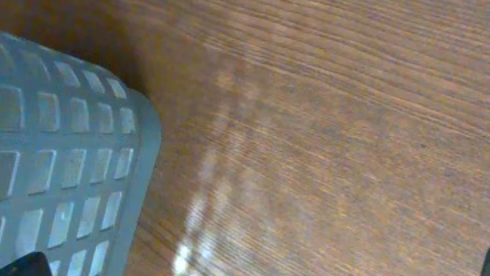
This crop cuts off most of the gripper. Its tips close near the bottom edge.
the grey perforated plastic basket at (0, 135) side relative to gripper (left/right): left
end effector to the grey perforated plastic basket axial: 10.3cm
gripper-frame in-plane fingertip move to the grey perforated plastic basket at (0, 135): left 12.4cm and down 2.1cm
